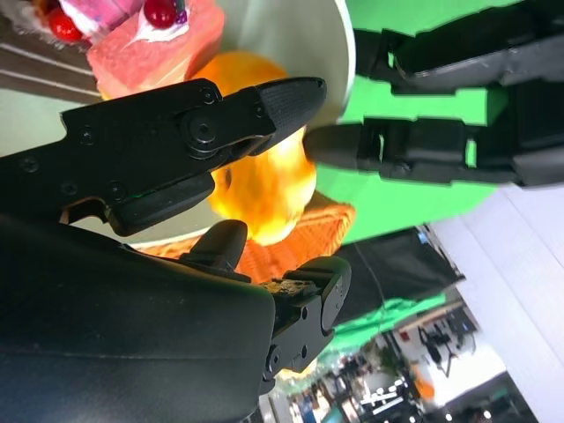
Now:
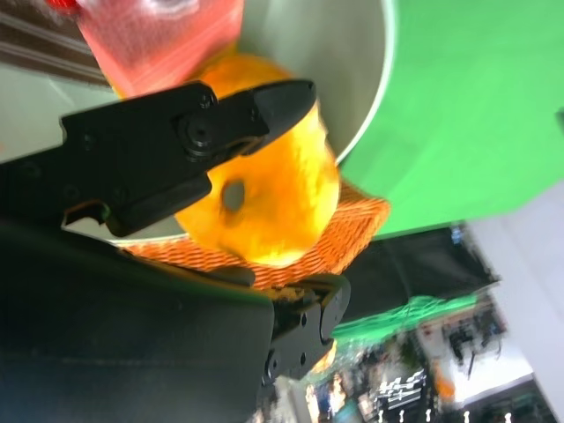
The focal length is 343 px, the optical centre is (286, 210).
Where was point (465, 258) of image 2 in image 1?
[433, 258]
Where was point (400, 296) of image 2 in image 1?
[374, 300]
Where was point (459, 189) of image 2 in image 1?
[418, 194]
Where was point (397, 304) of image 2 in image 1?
[372, 308]
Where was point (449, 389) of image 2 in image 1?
[430, 392]
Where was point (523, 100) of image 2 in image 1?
[463, 113]
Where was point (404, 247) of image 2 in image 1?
[374, 252]
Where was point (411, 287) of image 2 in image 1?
[383, 291]
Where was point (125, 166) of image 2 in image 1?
on the gripper
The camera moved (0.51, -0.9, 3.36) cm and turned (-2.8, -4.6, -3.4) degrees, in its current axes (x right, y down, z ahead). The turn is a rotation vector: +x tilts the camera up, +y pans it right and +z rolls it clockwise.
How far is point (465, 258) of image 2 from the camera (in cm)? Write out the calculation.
Match in image 1: (433, 258)
Lens distortion: small
Without the rotation = (433, 258) rotated by (2.8, 4.6, 3.4) degrees = (463, 252)
Disparity in y = 252 - 258 = -6 px, too small to triangulate
Depth by eye: about 102.7 cm
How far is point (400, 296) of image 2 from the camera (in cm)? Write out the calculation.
Match in image 1: (374, 300)
Lens distortion: small
Without the rotation = (374, 300) rotated by (2.8, 4.6, 3.4) degrees = (398, 290)
Disparity in y = 290 - 296 = -6 px, too small to triangulate
Depth by eye: about 94.1 cm
